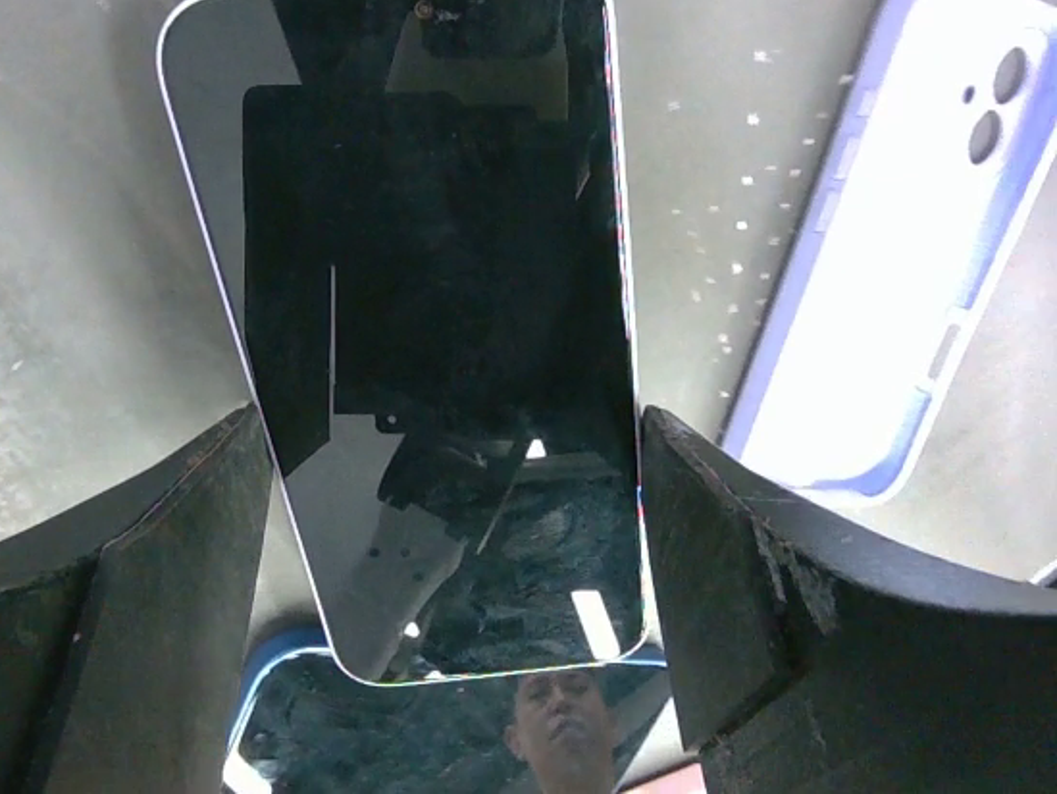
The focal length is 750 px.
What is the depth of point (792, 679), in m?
0.079
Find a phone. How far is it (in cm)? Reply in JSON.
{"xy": [395, 124], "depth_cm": 11.8}
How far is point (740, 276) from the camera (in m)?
0.204
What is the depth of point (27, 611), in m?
0.064
